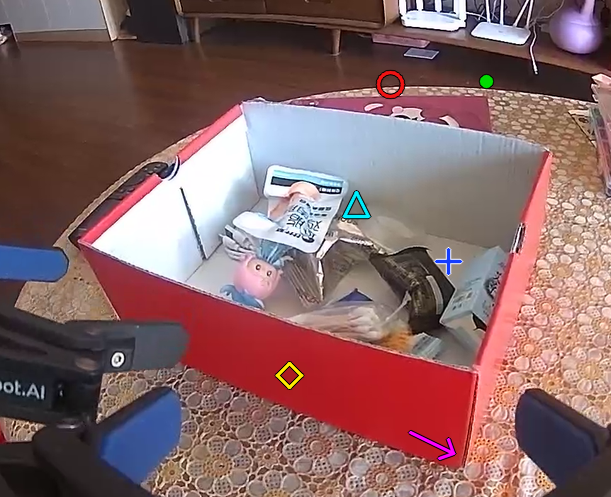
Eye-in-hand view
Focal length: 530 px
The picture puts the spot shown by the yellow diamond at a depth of 310 mm.
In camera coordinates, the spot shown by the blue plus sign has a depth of 430 mm.
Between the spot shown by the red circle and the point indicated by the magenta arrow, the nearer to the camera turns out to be the point indicated by the magenta arrow.
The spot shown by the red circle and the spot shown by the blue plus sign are 1558 mm apart.
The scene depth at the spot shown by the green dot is 1727 mm.
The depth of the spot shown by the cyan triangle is 480 mm.
